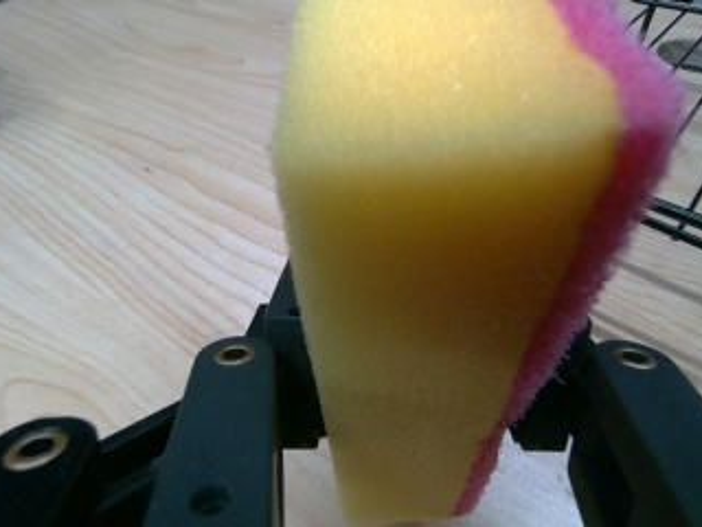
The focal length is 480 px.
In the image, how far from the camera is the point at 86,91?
1.053 feet

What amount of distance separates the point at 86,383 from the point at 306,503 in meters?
0.090

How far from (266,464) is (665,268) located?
18.6 cm

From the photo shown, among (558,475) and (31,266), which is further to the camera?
(31,266)

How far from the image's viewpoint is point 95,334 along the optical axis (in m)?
0.184

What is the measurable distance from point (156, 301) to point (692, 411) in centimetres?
18.0

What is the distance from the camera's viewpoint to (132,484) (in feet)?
0.205

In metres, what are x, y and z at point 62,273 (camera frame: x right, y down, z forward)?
(-0.123, 0.004, 0.207)

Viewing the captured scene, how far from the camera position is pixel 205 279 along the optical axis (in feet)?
0.650

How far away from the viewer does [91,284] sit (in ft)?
0.663

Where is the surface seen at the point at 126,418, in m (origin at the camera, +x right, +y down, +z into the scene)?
(-0.074, 0.051, 0.160)

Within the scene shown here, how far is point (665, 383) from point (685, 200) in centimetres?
18.3

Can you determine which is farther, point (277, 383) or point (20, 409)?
point (20, 409)

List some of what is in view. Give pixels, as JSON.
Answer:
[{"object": "sponge", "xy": [453, 220]}]

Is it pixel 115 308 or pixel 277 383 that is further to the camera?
pixel 115 308

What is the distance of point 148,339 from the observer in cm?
18.1

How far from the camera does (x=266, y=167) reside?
0.247 m

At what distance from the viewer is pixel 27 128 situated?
29.4cm
